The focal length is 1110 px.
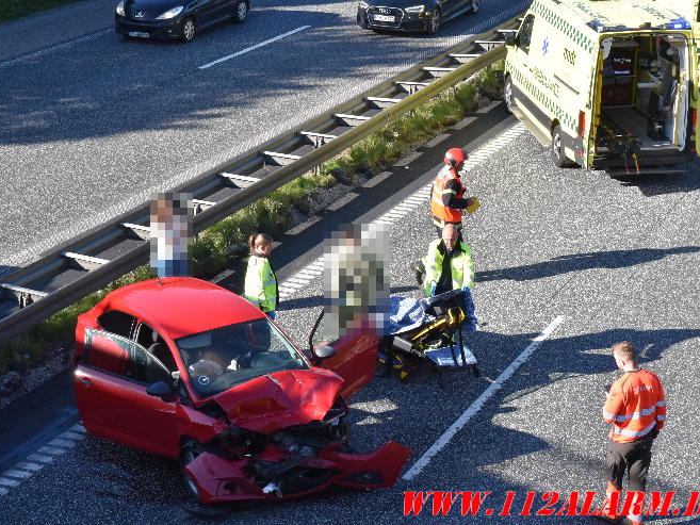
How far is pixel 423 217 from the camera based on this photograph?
1473 cm

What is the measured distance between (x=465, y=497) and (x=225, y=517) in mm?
1966

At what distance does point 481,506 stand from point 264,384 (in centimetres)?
202

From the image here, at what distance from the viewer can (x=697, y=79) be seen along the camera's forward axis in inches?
612

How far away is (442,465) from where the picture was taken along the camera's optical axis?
9584 millimetres

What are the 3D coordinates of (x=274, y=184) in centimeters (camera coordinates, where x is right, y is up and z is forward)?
(-96, 99, 1420)

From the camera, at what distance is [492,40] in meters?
20.0

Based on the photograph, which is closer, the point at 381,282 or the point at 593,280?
the point at 381,282

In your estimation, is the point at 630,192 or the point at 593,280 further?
the point at 630,192

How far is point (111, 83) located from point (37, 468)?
11637 millimetres

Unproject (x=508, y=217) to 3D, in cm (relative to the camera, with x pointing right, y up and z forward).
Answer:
(211, 59, 1479)

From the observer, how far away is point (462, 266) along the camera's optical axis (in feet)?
37.3

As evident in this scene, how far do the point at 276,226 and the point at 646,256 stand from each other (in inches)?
182

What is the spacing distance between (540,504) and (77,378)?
4.08 meters

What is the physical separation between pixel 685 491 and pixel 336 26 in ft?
53.5

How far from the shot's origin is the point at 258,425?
342 inches

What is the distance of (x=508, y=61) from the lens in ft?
60.4

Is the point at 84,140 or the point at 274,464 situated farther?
the point at 84,140

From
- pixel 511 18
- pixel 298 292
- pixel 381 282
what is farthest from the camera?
pixel 511 18

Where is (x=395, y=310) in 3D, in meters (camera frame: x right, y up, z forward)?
(0.46, -0.48, 11.08)

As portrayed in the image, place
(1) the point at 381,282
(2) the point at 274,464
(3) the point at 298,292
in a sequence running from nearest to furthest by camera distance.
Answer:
(2) the point at 274,464 → (1) the point at 381,282 → (3) the point at 298,292

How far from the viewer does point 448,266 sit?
1149 centimetres

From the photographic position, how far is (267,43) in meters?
22.5
